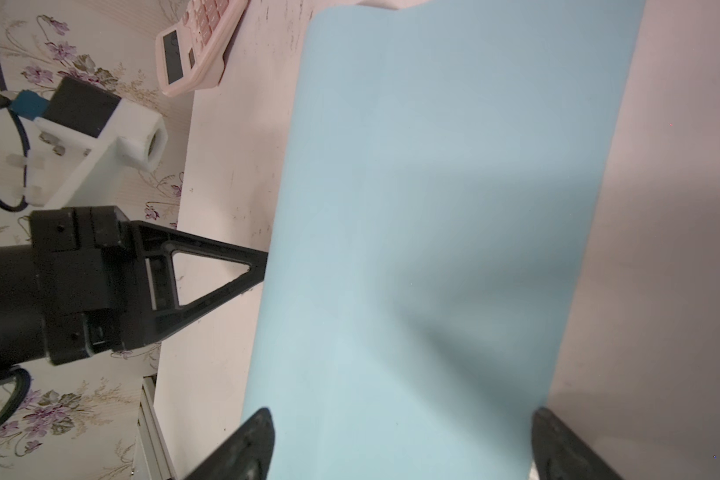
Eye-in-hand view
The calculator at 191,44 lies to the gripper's left.
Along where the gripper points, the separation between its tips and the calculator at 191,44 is 13.3 in.
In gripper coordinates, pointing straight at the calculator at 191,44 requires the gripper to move up.
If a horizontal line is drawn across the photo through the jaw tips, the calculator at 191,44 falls above it.
